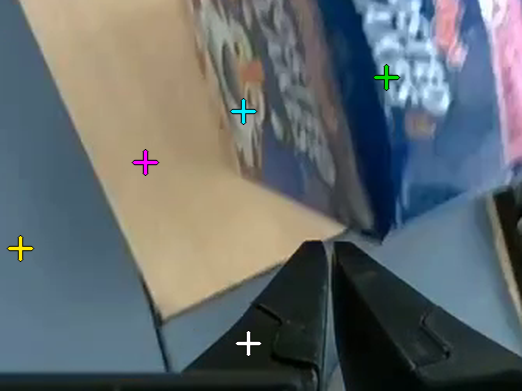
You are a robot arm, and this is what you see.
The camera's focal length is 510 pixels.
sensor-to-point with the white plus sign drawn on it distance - 6.5cm
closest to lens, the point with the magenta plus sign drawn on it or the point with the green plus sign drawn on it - the point with the green plus sign drawn on it
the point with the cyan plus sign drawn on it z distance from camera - 15.9cm
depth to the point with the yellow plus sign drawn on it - 22.5cm
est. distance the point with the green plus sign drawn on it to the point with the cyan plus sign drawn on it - 8.0cm
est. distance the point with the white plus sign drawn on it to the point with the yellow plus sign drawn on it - 19.0cm
